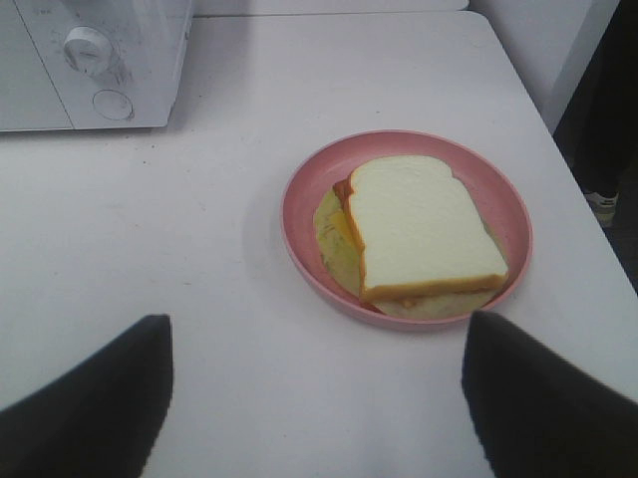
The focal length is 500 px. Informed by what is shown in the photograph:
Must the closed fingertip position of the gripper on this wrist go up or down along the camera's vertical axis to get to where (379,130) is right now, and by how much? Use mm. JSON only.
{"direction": "up", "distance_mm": 117}

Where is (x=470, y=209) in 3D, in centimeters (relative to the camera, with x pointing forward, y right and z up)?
(40.1, 12.2, 0.8)

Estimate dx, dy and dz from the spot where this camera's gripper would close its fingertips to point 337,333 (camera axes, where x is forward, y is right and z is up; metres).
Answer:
(0.253, 0.014, -0.054)

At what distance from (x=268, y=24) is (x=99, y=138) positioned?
281 millimetres

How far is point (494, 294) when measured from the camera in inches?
14.72

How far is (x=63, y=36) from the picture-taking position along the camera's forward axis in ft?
1.383

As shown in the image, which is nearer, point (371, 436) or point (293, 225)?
point (371, 436)

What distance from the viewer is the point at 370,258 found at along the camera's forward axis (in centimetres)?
36.6

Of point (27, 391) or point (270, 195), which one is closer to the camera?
point (27, 391)

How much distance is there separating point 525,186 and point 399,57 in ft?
0.795

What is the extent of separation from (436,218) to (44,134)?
404mm

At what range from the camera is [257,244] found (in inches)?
16.83

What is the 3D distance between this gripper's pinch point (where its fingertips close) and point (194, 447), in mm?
246

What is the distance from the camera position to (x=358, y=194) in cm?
40.6

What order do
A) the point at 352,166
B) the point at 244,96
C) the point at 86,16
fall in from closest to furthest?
1. the point at 86,16
2. the point at 352,166
3. the point at 244,96

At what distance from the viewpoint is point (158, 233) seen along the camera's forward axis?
1.428 feet

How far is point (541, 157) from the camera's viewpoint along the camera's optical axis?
19.85 inches

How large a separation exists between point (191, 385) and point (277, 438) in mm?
71

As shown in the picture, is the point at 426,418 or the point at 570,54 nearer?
the point at 426,418

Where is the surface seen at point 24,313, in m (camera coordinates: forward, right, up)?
(0.385, -0.225, -0.072)

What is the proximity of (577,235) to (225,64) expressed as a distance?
0.428m

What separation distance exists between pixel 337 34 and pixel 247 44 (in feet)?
0.384

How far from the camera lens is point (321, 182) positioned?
1.528 ft

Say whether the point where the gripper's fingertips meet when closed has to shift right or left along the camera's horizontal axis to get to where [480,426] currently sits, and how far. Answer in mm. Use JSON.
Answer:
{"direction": "right", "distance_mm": 36}

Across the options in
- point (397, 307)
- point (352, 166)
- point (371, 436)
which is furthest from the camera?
point (352, 166)

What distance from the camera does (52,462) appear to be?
66 mm

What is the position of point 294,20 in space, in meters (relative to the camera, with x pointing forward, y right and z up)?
(0.672, -0.032, 0.267)
